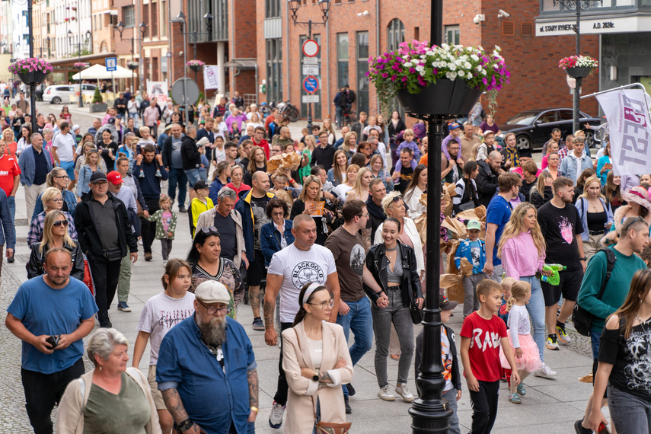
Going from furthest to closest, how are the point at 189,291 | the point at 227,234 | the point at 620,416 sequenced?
1. the point at 227,234
2. the point at 189,291
3. the point at 620,416

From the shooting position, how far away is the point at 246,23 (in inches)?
2195

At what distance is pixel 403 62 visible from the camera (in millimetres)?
6285

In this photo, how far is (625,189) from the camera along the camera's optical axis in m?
11.4

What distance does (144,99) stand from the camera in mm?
42781

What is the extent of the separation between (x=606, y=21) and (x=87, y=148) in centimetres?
2042

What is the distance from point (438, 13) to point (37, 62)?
51.8 ft

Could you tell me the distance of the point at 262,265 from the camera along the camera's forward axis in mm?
10234

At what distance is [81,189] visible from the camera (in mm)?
13609

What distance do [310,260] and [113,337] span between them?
271 centimetres

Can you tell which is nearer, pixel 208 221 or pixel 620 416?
pixel 620 416

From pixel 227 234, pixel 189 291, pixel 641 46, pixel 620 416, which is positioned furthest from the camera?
pixel 641 46

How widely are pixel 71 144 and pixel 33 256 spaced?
11916mm

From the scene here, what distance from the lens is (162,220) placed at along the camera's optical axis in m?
13.8

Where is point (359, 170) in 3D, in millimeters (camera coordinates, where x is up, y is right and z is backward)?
(672, 481, -12289)

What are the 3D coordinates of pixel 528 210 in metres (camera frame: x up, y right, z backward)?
(0.06, 2.03, -8.58)

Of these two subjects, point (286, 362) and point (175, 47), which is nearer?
point (286, 362)

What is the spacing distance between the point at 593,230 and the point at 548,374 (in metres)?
2.86

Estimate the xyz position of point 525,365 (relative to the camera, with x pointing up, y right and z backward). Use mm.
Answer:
(-1354, 1831, -7828)

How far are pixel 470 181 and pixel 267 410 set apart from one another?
18.2 feet

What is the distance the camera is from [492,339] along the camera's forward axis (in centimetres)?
680

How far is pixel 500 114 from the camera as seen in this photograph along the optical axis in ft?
110

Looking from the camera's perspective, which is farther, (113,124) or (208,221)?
(113,124)
